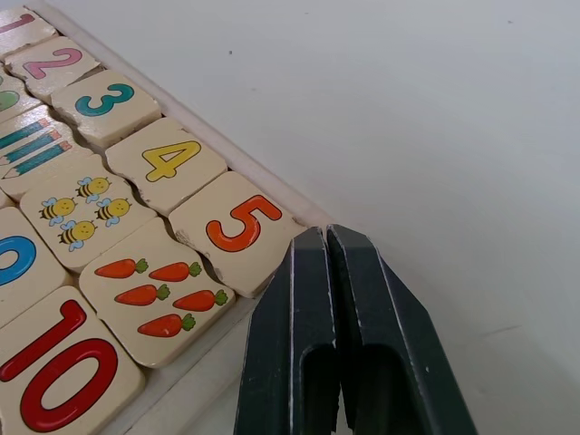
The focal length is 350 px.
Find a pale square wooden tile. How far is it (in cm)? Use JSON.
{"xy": [161, 158], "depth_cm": 11.6}
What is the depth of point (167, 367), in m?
0.08
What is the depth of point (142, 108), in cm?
12.9
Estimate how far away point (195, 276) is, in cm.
9.4
